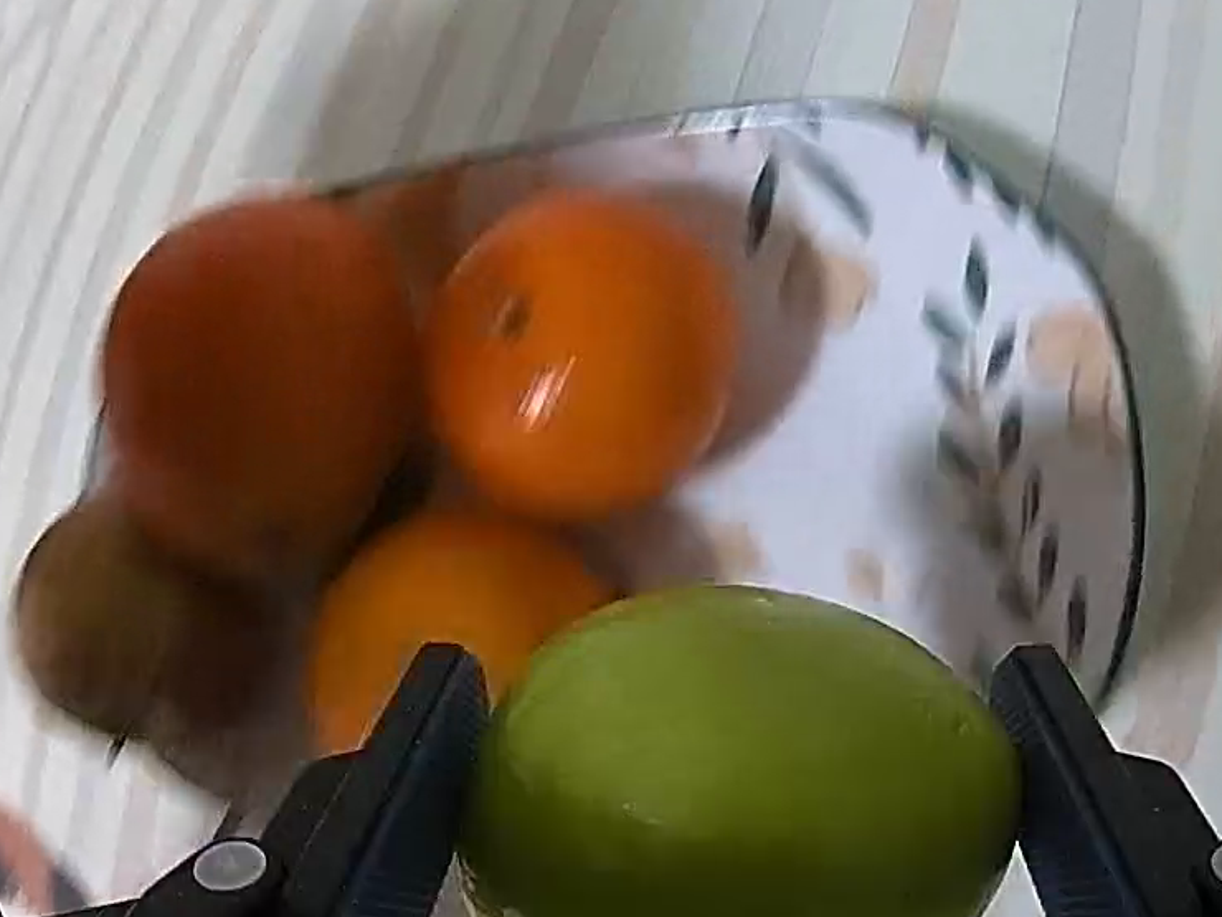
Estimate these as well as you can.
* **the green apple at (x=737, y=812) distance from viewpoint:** 3 inches
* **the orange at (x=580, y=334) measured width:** 2 inches
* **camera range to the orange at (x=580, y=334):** 7 inches
